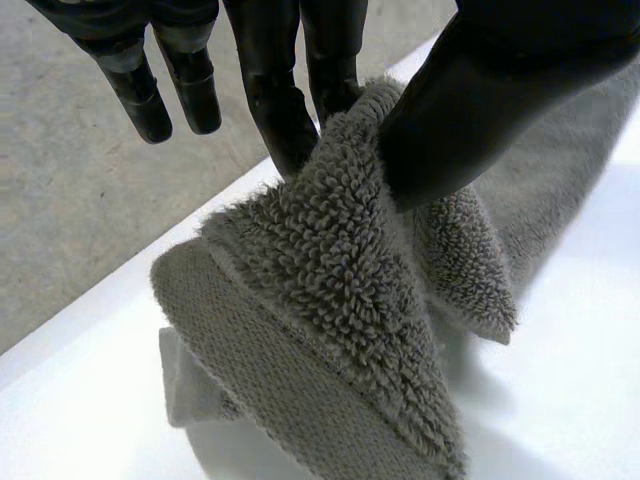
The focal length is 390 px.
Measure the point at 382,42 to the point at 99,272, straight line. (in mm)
679mm
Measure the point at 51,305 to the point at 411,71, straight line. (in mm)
709mm
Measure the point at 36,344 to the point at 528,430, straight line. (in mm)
578mm
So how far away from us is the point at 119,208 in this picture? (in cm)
58.8cm
